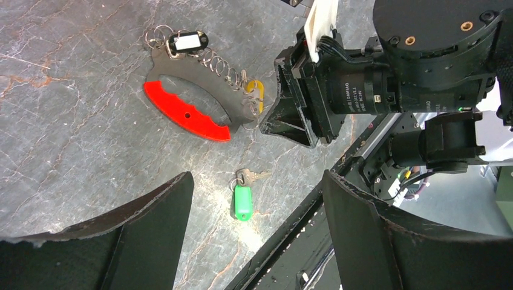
Distance of the yellow tag at (255, 84) from the gripper fingertips (centimeters)? Distance is 23.0 centimeters.
What forward distance along the approach axis separates the fingertips from the green tag at (242, 191) (centimeters)? Approximately 8.7 centimeters.
Where does the green tag at (242, 191) sit, left or right, with respect to the gripper? Going by the photo, left.
